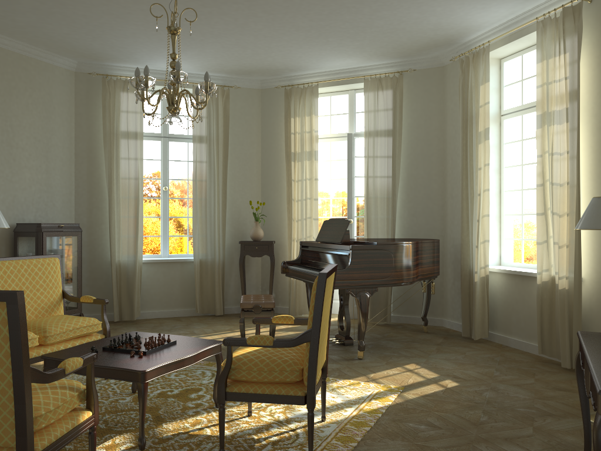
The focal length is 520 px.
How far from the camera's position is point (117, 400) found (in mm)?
4016

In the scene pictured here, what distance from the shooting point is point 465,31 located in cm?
603

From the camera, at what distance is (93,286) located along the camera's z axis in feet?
24.0

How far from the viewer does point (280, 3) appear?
5264 millimetres

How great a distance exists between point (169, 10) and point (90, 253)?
11.8ft

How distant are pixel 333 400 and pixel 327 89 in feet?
16.8

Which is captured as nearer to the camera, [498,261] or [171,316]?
[498,261]

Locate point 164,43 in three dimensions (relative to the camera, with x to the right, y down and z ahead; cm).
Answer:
(-168, -225, 642)

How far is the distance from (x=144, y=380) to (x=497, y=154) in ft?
16.5

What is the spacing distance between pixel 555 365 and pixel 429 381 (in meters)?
1.45

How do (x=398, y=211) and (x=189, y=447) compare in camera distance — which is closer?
(x=189, y=447)

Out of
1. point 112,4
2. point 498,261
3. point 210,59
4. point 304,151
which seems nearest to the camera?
point 112,4

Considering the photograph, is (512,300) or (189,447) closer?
(189,447)

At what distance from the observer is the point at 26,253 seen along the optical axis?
20.4ft

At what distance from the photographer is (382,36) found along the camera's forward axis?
6178 millimetres

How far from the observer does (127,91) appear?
727 centimetres

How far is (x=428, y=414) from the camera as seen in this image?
3.72 metres

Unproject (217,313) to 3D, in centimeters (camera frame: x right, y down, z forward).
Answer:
(-123, 131, 771)

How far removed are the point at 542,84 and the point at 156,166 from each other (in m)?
5.37

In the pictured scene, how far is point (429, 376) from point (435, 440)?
4.72ft

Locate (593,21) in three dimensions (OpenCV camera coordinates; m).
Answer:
(2.72, -1.89, 4.83)

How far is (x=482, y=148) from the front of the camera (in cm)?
594

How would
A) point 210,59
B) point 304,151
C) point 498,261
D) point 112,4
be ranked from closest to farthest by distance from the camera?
point 112,4, point 498,261, point 210,59, point 304,151
